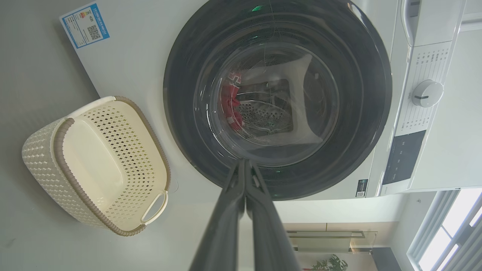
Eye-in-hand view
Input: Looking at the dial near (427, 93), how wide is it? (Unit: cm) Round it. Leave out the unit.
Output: 5
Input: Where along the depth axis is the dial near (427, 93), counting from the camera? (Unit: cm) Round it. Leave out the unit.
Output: 34
